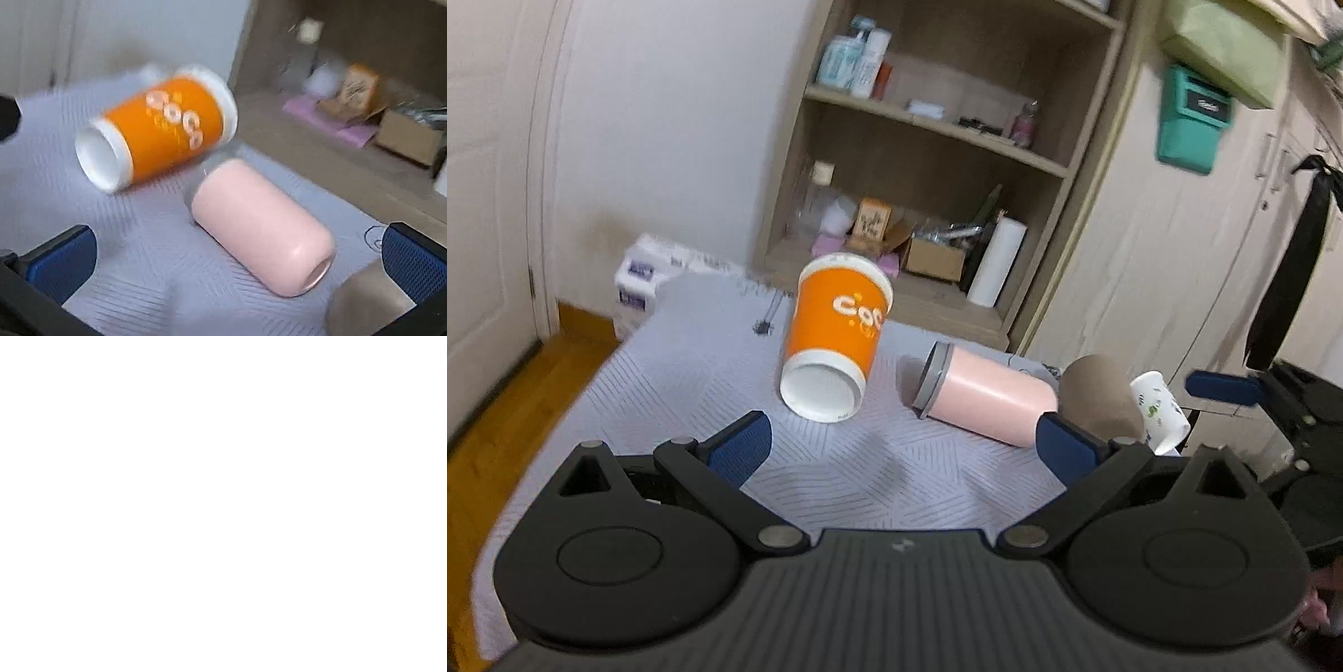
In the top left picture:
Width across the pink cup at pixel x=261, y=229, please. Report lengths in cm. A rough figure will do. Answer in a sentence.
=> Edge to edge, the pink cup at pixel x=261, y=229 spans 6 centimeters.
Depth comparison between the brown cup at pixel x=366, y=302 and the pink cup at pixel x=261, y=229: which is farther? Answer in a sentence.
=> Seen from the camera, of the brown cup at pixel x=366, y=302 and the pink cup at pixel x=261, y=229 the further one is the pink cup.
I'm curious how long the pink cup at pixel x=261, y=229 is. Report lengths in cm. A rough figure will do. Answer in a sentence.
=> The overall length of the pink cup at pixel x=261, y=229 works out to 11 centimeters.
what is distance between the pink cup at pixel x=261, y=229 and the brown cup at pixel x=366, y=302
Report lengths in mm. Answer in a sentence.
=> A straight line from the pink cup at pixel x=261, y=229 to the brown cup at pixel x=366, y=302 would be 88 millimeters long.
